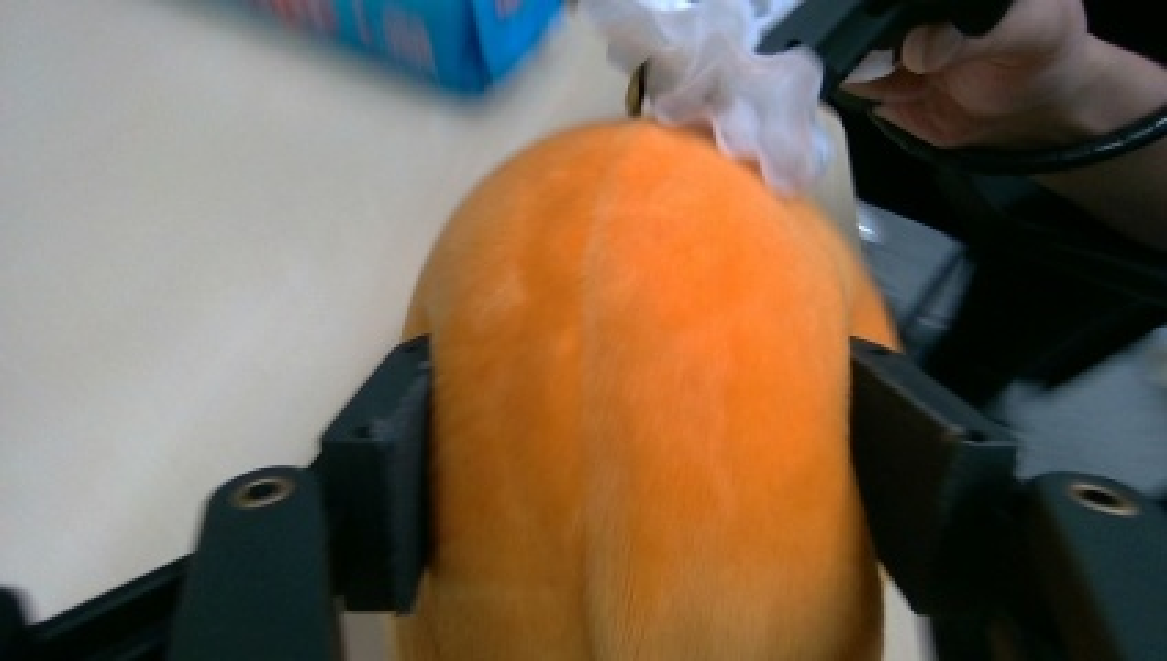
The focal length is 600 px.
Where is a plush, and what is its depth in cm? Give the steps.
Position in the image: (645, 296)
Edges: (436, 387), (846, 402)
Apparent size = √((846 − 436)² + (402 − 387)²) = 410 px
Physical size ≈ 5.7 cm
Depth = focal length × physical size ÷ apparent size = 600 × 5.7 ÷ 410 = 8.3 cm
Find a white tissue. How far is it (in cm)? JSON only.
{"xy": [727, 89], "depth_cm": 11.1}
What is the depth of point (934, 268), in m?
1.564
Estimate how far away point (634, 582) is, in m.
0.069
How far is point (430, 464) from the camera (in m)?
0.082
